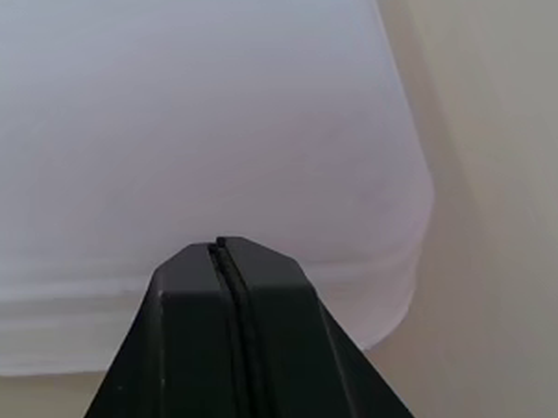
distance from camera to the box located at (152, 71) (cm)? Approx. 11.5 centimeters.
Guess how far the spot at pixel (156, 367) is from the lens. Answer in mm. Approx. 64 millimeters.
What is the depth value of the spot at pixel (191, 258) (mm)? Approx. 80 millimeters.
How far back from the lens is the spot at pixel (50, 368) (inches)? Approx. 4.3 inches.
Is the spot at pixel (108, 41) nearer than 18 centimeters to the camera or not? Yes.
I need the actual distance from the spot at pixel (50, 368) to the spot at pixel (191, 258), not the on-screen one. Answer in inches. Approx. 1.7 inches.
